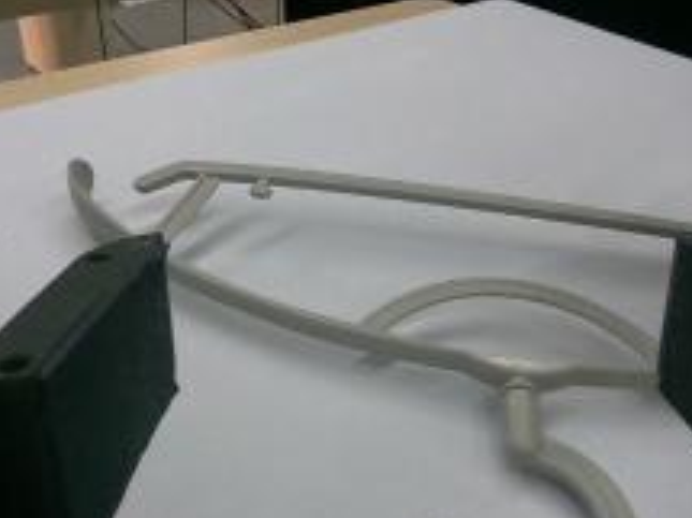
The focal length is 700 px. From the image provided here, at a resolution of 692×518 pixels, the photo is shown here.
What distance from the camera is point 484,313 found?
0.295m

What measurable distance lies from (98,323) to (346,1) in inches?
62.44

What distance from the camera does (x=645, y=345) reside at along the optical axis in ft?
0.877

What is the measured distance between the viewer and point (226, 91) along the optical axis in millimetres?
465

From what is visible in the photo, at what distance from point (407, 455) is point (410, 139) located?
0.232 m

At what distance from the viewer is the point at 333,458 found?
0.761ft

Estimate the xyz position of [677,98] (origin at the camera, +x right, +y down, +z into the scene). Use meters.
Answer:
(0.240, -0.117, 0.493)

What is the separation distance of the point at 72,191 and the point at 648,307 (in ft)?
0.880

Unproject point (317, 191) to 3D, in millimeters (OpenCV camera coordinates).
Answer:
(-15, -36, 367)

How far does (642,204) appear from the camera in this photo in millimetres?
372

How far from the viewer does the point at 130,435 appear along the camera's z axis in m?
0.084

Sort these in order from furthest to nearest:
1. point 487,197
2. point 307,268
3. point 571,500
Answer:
point 487,197, point 307,268, point 571,500

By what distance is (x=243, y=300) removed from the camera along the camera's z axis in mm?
277

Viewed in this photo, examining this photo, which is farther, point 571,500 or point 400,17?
point 400,17

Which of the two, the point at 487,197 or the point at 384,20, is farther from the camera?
the point at 384,20

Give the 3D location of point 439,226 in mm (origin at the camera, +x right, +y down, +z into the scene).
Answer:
(47, -16, 346)

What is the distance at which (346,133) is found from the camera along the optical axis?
424mm

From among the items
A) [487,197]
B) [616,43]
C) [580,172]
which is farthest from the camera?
[616,43]

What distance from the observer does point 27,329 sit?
0.240 ft

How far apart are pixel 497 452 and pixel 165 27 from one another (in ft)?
5.771

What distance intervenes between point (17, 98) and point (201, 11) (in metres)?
1.438

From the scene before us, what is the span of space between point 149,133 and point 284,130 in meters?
0.080

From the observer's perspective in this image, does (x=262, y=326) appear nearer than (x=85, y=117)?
Yes
